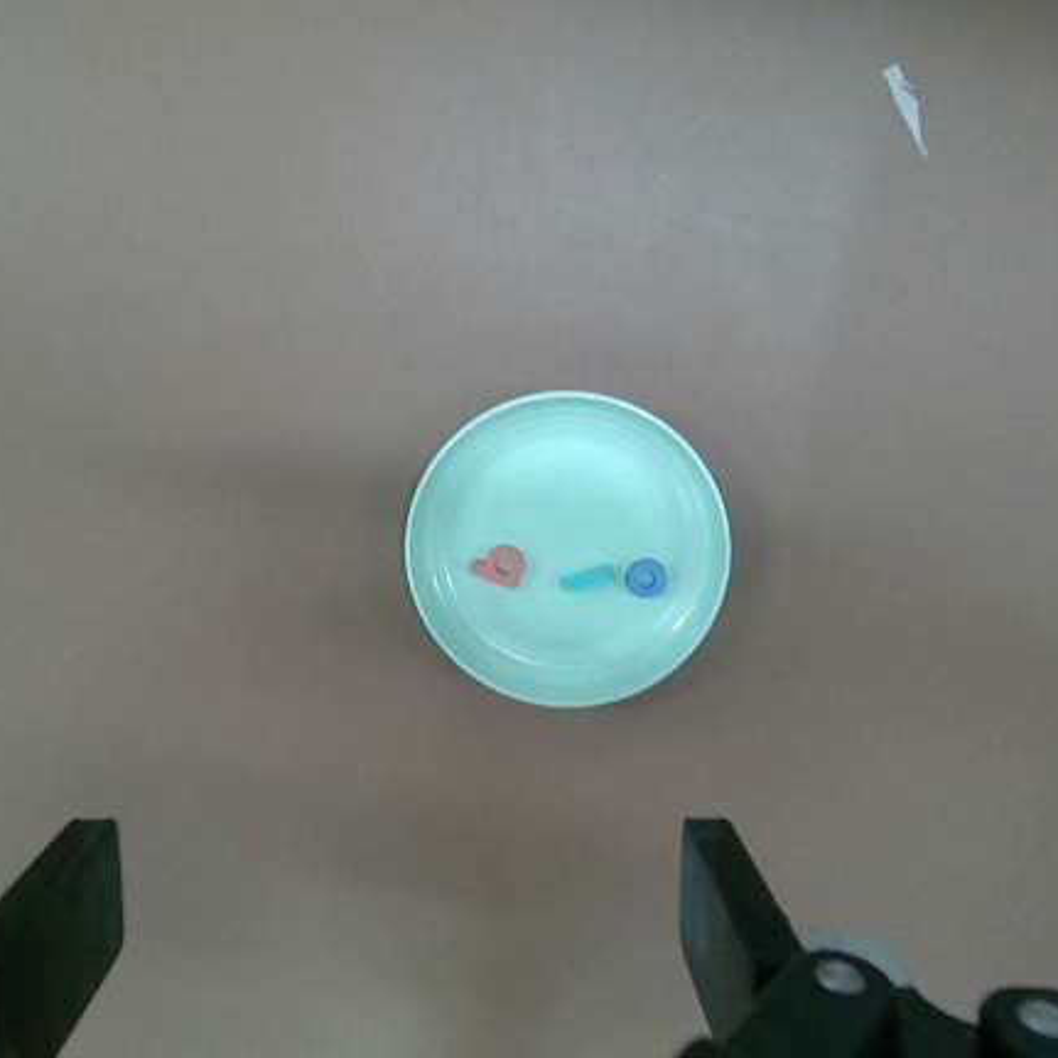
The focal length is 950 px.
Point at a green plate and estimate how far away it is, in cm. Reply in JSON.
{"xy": [573, 479], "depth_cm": 59.5}
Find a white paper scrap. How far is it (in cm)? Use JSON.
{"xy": [902, 87], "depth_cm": 54.5}
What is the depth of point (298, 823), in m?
0.656
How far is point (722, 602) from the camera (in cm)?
60.2
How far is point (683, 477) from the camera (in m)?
0.580
